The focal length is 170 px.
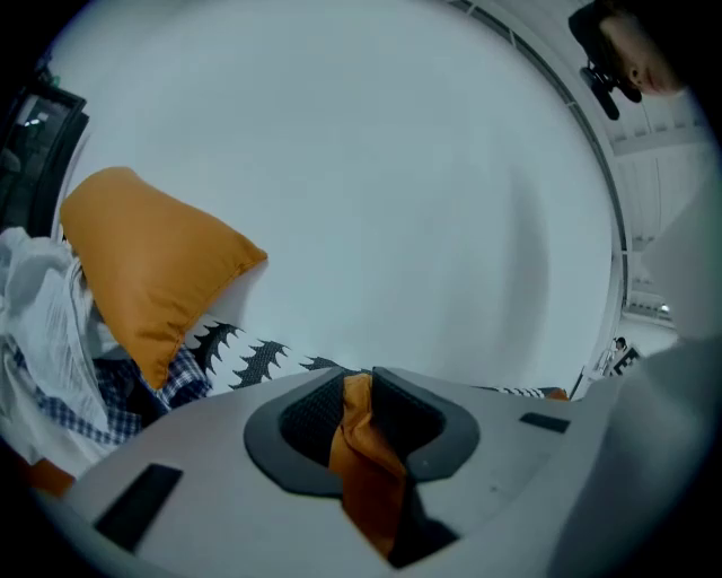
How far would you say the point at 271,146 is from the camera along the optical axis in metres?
0.196

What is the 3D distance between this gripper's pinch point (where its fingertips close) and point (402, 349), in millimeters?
170

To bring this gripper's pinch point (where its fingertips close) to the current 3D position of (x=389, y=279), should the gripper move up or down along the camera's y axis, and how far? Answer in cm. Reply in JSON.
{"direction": "up", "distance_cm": 6.4}

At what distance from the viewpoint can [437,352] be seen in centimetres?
27.4

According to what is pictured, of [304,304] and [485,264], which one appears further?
[485,264]

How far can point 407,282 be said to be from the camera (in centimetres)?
25.3

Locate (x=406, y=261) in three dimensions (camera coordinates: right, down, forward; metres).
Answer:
(0.071, -0.038, 0.250)

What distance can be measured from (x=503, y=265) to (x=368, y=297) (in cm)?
29.6

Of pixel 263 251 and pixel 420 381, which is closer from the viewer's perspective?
pixel 420 381

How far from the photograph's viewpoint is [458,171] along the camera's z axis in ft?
0.828

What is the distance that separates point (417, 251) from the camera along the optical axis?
252 mm

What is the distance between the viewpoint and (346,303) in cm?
24.0

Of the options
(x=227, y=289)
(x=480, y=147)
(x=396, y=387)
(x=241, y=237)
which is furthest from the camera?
(x=480, y=147)

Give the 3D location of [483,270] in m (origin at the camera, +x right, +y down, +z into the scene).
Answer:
(0.234, -0.030, 0.280)

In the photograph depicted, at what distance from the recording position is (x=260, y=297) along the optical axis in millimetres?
218

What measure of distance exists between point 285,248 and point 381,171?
0.601 feet

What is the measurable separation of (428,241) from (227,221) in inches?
11.87

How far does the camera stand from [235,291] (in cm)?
20.9

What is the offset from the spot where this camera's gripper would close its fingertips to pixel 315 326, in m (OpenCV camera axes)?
(-0.071, 0.004, 0.125)

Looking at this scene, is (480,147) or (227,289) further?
(480,147)

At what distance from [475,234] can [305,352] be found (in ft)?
1.155

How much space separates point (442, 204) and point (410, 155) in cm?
9.9

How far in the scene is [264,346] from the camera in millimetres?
194

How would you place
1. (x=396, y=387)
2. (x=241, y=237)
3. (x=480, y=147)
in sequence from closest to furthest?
(x=396, y=387) < (x=241, y=237) < (x=480, y=147)

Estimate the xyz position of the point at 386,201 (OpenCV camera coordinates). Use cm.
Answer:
(4.0, -12.6, 23.5)

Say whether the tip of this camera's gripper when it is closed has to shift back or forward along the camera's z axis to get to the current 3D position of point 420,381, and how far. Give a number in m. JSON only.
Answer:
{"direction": "back", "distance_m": 0.023}
